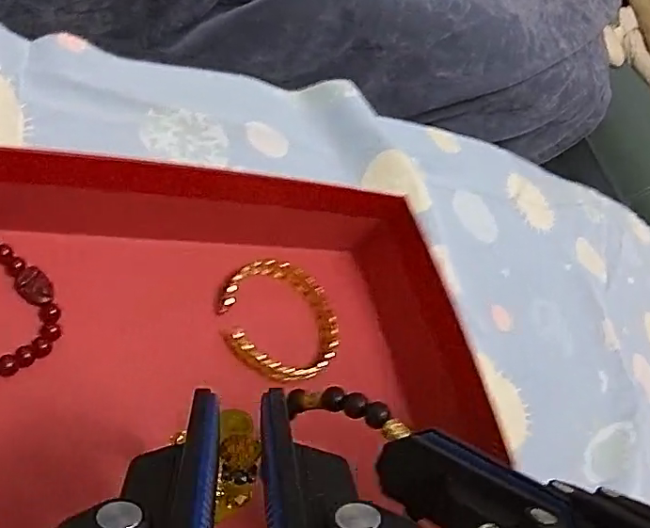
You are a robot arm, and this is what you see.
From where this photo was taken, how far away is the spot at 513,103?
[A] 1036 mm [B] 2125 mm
A
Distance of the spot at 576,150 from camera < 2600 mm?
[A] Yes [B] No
A
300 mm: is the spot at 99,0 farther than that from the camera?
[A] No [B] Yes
B
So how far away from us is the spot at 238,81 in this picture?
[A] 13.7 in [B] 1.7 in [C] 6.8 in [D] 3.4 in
A
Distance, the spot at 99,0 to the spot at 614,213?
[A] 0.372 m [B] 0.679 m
B
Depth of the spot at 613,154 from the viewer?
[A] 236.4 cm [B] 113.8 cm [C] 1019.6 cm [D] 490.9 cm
B
